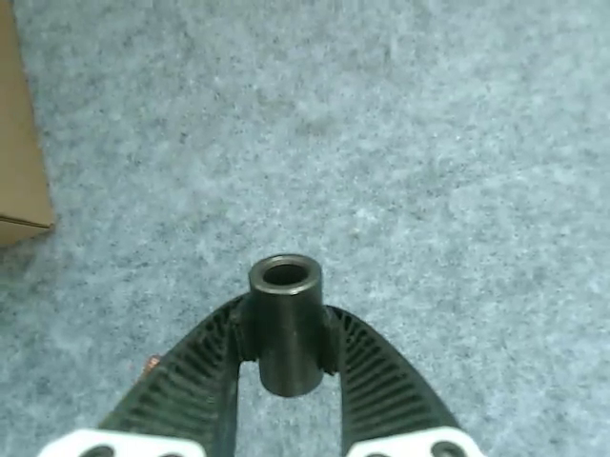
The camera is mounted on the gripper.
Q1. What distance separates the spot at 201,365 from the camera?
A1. approximately 9.4cm

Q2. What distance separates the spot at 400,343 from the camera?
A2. approximately 15.6cm

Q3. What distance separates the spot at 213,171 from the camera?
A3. approximately 17.6cm

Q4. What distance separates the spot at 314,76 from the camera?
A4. approximately 17.6cm

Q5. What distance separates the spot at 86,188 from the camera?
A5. approximately 18.4cm

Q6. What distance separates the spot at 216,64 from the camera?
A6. approximately 18.4cm

